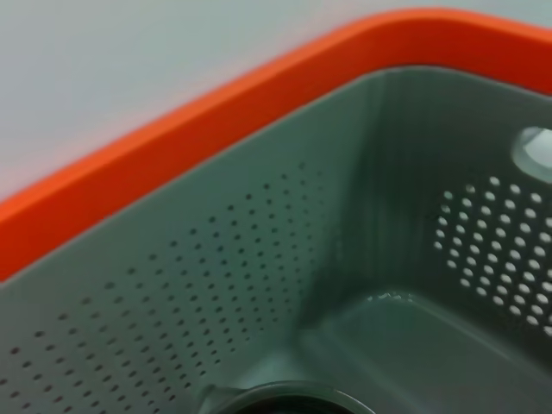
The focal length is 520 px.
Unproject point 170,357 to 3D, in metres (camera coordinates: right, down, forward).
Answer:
(-0.050, 0.074, 0.266)

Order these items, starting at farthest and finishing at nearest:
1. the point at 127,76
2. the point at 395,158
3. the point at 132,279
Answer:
the point at 395,158, the point at 132,279, the point at 127,76

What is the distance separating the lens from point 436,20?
224mm

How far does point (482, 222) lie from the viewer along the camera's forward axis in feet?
0.89

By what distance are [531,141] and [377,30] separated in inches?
3.34

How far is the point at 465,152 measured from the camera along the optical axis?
254mm

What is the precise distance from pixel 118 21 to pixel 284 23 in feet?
0.23

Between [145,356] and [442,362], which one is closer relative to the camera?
[145,356]

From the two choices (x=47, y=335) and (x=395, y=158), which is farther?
(x=395, y=158)

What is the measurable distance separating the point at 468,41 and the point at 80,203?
6.62 inches

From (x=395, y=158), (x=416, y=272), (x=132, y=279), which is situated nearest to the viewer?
(x=132, y=279)

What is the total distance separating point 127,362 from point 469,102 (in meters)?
0.20

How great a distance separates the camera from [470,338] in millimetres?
323

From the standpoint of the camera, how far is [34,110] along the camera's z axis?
167mm

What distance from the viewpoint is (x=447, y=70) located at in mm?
234

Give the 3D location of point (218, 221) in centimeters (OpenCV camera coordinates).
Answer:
(-2.3, 0.5, 23.3)

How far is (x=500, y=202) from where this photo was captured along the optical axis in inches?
10.13

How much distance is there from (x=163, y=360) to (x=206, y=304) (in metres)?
0.04

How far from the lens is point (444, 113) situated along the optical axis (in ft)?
0.81

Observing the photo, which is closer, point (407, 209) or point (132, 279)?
point (132, 279)

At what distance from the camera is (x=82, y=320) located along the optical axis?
0.21 meters

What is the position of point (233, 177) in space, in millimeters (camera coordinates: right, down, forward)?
(-16, -14, 224)

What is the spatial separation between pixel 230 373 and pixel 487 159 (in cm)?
18.5
